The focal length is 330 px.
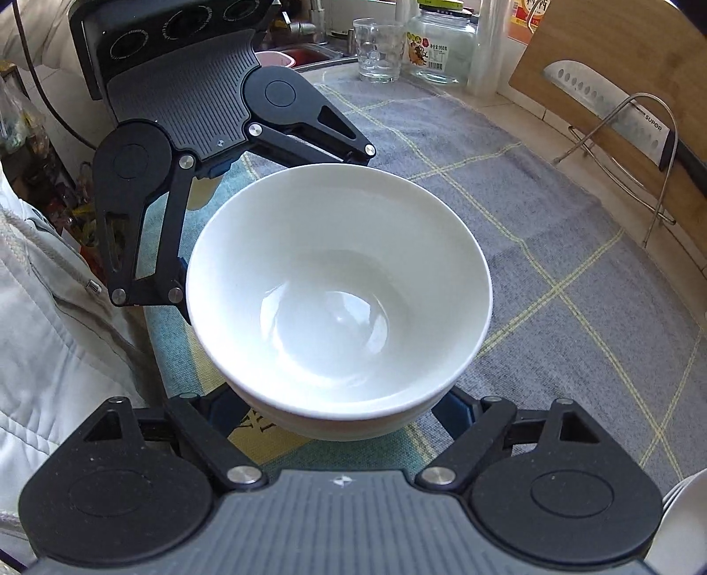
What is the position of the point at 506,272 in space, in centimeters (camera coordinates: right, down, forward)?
(12.1, -2.2, 22.0)

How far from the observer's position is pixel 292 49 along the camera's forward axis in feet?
1.913

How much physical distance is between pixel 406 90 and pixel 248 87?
0.348 metres

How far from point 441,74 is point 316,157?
0.410 metres

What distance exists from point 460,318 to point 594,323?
173mm

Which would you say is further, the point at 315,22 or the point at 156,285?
the point at 315,22

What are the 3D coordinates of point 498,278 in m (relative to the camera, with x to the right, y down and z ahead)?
(0.112, -0.017, 0.217)

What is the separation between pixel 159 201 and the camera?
0.266 metres

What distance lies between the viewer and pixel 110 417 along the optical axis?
7.3cm

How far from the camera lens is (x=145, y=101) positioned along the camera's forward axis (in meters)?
0.116

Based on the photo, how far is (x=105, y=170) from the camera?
0.114 metres

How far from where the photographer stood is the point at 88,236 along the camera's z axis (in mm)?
1252

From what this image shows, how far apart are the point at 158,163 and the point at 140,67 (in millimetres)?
56

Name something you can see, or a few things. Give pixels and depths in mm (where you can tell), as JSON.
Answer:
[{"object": "jar", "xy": [440, 44], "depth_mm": 362}, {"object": "glass", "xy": [378, 49]}, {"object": "wire rack", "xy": [619, 115]}]

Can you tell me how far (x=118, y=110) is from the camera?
0.111 m

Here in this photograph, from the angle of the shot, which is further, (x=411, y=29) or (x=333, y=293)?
(x=411, y=29)

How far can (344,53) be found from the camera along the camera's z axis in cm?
52.2

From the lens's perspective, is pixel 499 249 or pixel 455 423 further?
pixel 499 249
